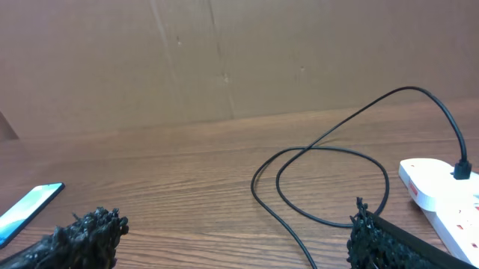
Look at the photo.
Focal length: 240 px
[request] how far is the connector off the gripper centerline, left or right?
[reply] 10.0 in to the right
[request] Along the gripper's pointing direction, how far is the fingertip plane from the connector?
[reply] 6.4 in
